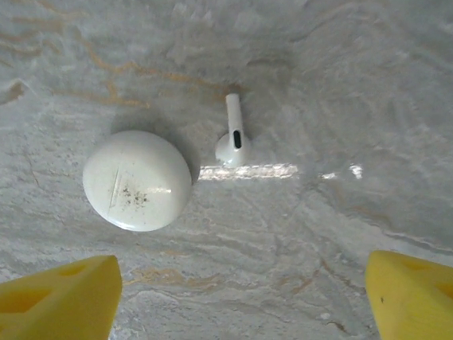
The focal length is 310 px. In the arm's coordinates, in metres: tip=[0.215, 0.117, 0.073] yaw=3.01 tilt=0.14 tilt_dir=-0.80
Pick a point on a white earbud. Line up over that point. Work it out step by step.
White earbud: at (232, 148)
Going straight down, the gripper lands at: (255, 178)
Gap right in the image ≈ -0.009 m
Gap up in the image ≈ 0.018 m
Image right, in the arm's axes = (cos(yaw), sin(yaw)) = (cos(3.01), sin(3.01)) = (-0.991, 0.131)
Image up, in the arm's axes = (-sin(yaw), cos(yaw)) = (-0.131, -0.991)
Move = gap right × image right + gap up × image up = -0.009 × (-0.991, 0.131) + 0.018 × (-0.131, -0.991) = (0.007, -0.019) m
New position = tip + move = (0.215, 0.117) + (0.007, -0.019) = (0.222, 0.098) m
Distance to move = √(0.007² + (-0.019)²) = 0.02025 m
Lined up before moving (within 0.02 m)? 0.02025 ≥ 0.02, so no
